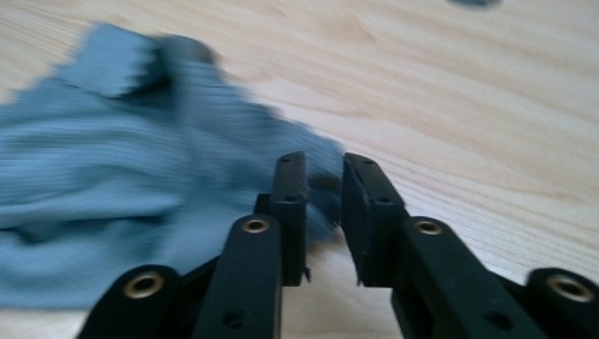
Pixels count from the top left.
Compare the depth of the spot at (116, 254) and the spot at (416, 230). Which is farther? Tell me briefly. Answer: The more distant is the spot at (116, 254).
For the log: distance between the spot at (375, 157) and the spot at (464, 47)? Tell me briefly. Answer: 10.9 cm or so.
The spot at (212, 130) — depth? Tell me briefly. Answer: Approximately 15.8 cm.
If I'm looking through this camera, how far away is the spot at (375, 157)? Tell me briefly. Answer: It's 16.3 cm away.
